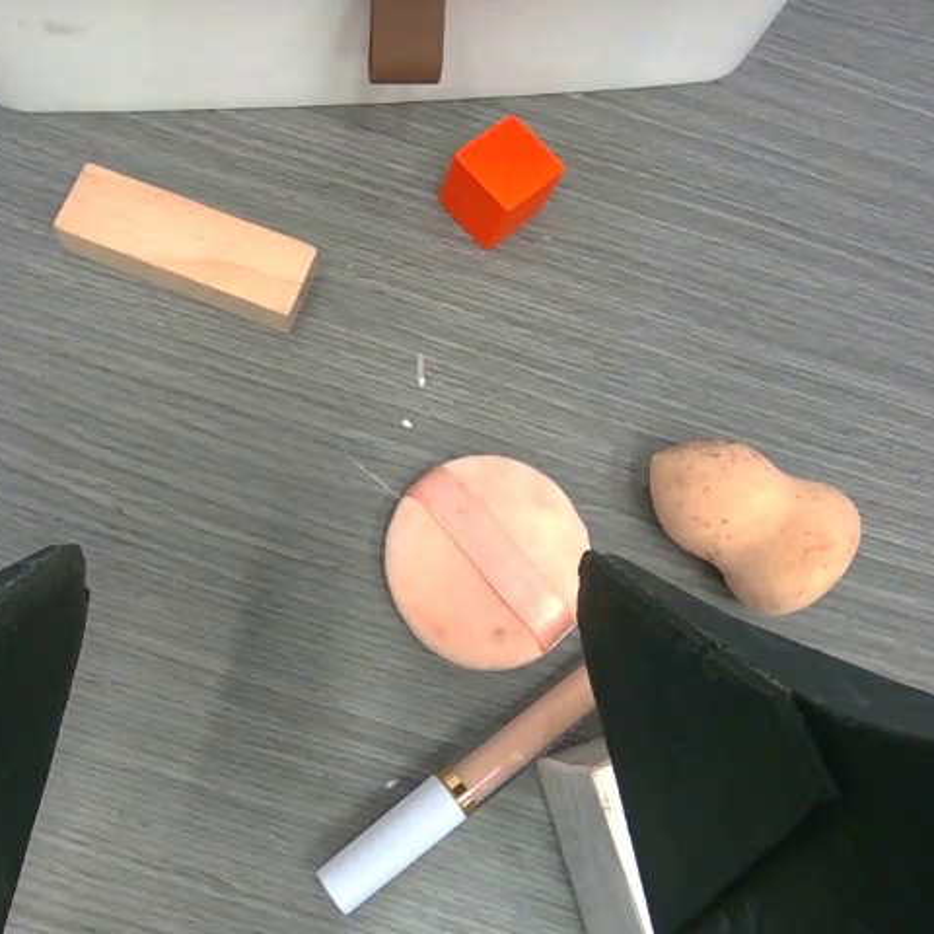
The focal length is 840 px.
Hit the pale wooden block at (129, 224) from its right side, as seen in the image: would it move toward the picture's middle?
no
If you stood where the camera is, facing the same way, which way, left or right, would you turn your head to look straight at the pale wooden block at (129, 224)?
left
Tearing strips off a print of this image starting at its bottom, which of the white cap at (427, 816) or the pale wooden block at (129, 224) is torn away first?
the white cap
Suppose the image is mirrored top-to-bottom; is the pale wooden block at (129, 224) then positioned higher in it than the white cap at (427, 816)?
no
